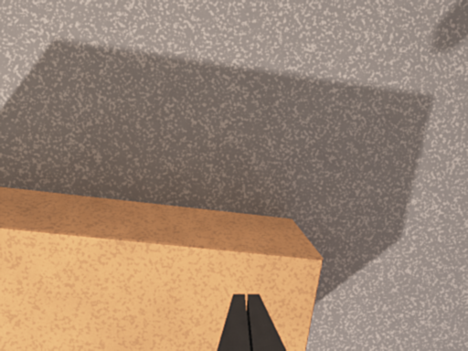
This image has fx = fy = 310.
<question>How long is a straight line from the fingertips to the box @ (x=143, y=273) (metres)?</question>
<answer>0.056 m.</answer>
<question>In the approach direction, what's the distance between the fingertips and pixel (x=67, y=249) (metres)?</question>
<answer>0.024 m.</answer>
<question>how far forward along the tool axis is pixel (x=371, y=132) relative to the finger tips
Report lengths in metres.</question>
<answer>0.101 m.</answer>
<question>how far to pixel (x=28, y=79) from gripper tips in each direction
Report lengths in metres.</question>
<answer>Left: 0.135 m, up: 0.103 m, forward: 0.089 m.</answer>
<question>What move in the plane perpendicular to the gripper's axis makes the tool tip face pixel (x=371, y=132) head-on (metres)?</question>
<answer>Right: 0.093 m, up: 0.068 m.</answer>
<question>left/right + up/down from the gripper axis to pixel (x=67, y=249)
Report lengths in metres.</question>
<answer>Left: 0.085 m, up: 0.016 m.</answer>
